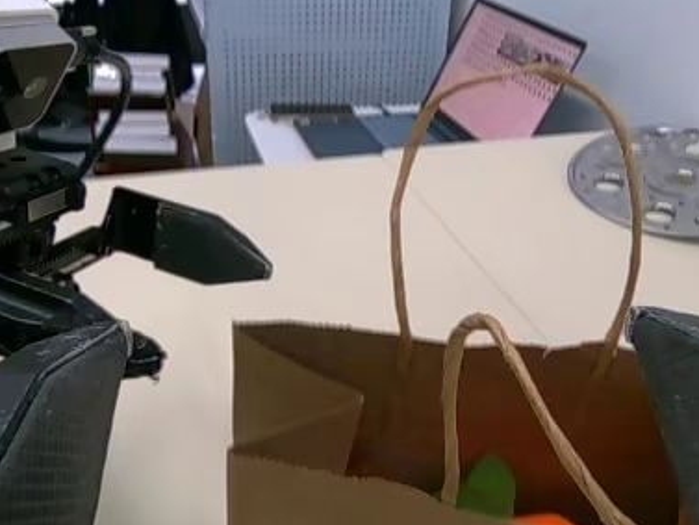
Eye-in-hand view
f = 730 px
Please determine how far apart the point at 486,488 and point 475,279 are. (in cm) Round it.
=> 29 cm
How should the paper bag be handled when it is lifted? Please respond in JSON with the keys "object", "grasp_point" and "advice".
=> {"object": "brown paper bag", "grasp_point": "both twisted handles together", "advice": "Lift slowly and keep the bag upright so that the paper does not tear and the contents do not spill."}
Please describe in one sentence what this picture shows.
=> An open brown paper bag with twisted handles, holding something green and something orange, stands at a pale table between dark gripper fingers, with another robotic gripper at the left and a laptop with a pink screen in the background.
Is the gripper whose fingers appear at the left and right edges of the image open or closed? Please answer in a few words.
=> It is open.
In terms of distance from the camera, by what margin does the point at 486,488 exceed point 38,84 (cm)? Round it.
=> 6 cm
